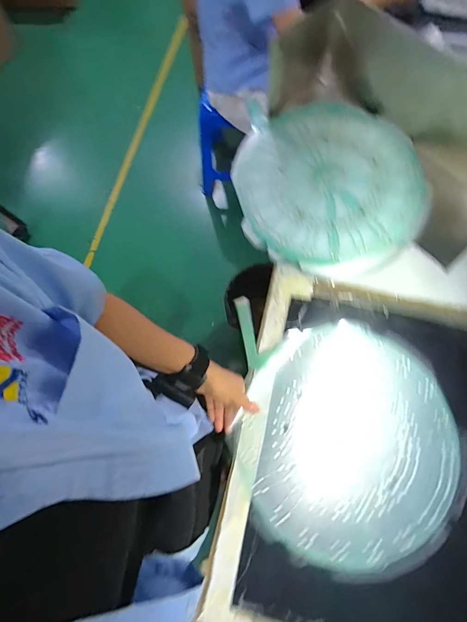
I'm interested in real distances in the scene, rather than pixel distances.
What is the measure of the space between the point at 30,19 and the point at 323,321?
2.690 metres

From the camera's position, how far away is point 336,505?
1.588 ft

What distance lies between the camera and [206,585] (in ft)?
1.504

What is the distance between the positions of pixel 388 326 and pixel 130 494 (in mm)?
497

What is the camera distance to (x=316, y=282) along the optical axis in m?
0.577

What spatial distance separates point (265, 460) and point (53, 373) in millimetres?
394

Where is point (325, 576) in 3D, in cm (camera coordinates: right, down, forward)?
(13.4, 38.9, 45.9)

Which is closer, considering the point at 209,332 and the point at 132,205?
the point at 209,332

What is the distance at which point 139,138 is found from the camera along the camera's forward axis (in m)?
1.751

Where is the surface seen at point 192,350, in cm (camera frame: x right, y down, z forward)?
(-6.1, 5.9, 46.9)

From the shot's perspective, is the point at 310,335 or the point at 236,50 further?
the point at 236,50

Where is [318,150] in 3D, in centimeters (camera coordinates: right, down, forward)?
(16.8, -31.8, 62.1)

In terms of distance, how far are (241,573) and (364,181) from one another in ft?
2.278

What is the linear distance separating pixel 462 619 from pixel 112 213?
5.956ft

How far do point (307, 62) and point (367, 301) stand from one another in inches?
20.31

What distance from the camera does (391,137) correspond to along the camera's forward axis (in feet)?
2.058

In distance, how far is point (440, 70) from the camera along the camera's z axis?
578 mm

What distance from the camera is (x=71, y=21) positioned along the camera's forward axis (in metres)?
2.049

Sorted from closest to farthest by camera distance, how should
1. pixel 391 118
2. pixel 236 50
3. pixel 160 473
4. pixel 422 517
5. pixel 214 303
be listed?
pixel 160 473
pixel 422 517
pixel 391 118
pixel 236 50
pixel 214 303

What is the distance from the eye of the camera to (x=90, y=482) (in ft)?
0.638

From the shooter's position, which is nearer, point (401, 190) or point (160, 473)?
point (160, 473)

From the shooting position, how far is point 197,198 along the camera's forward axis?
5.455 ft

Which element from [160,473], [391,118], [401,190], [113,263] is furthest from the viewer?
[113,263]
